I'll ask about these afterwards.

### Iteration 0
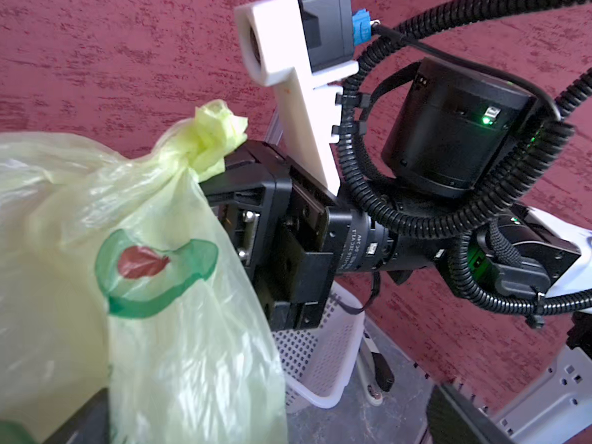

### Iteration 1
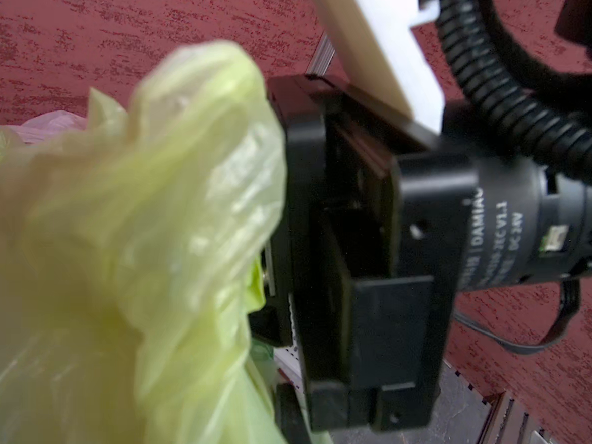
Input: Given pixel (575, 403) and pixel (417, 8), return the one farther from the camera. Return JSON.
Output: {"answer": "pixel (575, 403)"}
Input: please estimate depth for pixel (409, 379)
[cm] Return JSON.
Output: {"answer_cm": 7.0}
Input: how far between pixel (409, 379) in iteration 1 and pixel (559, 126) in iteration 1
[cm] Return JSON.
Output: {"answer_cm": 5.8}
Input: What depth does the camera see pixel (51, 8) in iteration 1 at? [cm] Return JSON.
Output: {"answer_cm": 42.4}
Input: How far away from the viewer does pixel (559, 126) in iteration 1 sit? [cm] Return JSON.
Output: {"answer_cm": 7.4}
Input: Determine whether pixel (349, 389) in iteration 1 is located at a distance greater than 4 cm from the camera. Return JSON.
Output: {"answer": true}
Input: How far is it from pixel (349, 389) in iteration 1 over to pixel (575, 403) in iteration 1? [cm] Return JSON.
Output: {"answer_cm": 78.5}
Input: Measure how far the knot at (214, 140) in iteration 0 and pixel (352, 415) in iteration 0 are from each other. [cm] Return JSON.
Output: {"answer_cm": 61.2}
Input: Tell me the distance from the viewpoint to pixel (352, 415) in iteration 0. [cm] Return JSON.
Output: {"answer_cm": 61.3}
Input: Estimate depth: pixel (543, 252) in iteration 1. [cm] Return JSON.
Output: {"answer_cm": 8.4}
